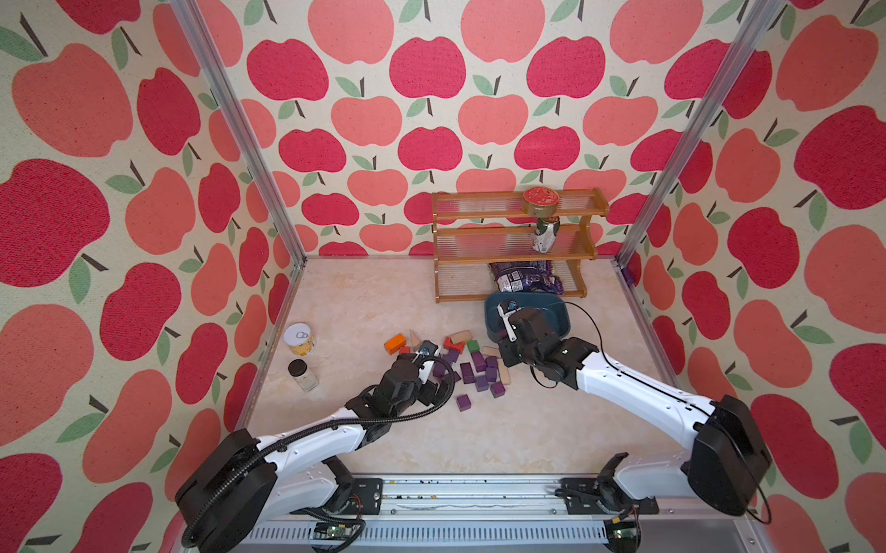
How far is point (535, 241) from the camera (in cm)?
100.5
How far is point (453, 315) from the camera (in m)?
1.089
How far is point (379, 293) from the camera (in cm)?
113.1
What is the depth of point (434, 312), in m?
1.092
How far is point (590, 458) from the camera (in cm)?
81.2
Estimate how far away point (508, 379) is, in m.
0.926
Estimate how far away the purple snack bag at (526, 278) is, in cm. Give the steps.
Endpoints: (495, 278), (558, 278)
Real size ≈ 20.2 cm
Size in the image = 558 - 495 = 63 px
Focal length ≈ 340 px
Distance = focal length × real size / size in the image = 340 × 20.2 / 63 = 109.0 cm
